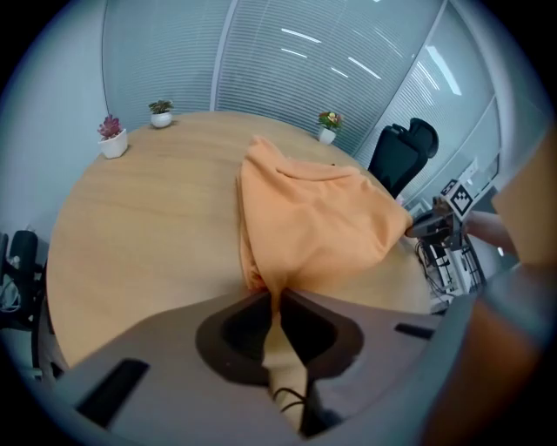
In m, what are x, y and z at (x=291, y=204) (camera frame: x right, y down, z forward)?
(0.019, -0.025, 0.172)

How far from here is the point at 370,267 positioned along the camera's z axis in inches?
6.96

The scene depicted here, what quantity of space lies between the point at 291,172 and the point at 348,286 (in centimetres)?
18.7

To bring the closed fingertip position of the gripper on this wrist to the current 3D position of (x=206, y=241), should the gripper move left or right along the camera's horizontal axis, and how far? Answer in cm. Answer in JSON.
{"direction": "left", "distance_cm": 8.5}

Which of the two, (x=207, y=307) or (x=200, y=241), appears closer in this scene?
(x=207, y=307)

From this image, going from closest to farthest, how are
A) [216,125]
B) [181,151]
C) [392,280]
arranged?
[392,280], [181,151], [216,125]

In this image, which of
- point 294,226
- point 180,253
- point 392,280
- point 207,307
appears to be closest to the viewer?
point 207,307

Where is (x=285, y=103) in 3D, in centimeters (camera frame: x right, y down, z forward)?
(5.6, -75.5, 65.5)

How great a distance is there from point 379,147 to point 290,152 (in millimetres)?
877

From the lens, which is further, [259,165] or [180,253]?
[259,165]

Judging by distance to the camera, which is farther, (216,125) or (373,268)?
(216,125)

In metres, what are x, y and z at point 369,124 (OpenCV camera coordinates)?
(0.667, -0.715, 0.696)

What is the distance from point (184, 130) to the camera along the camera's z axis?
269 mm

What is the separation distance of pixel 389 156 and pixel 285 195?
91.6 centimetres

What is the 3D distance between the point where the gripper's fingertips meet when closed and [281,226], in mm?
66

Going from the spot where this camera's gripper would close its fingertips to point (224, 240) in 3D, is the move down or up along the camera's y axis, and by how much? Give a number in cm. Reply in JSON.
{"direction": "up", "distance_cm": 3.4}

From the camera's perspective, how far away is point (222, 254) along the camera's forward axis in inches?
5.14

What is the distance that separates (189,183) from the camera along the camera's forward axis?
17.1 centimetres

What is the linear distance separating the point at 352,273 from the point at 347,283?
0.054ft

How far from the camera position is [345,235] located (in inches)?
6.86

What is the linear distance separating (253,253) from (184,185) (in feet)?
0.480

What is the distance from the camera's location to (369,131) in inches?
29.03

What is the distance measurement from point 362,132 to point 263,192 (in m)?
1.083

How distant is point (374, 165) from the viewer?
31.26 inches

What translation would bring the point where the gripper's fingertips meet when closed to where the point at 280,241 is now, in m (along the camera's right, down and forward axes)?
(-0.004, -0.033, 0.035)

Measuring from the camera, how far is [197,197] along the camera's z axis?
0.163 metres

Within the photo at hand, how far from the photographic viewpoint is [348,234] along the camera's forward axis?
0.582 ft
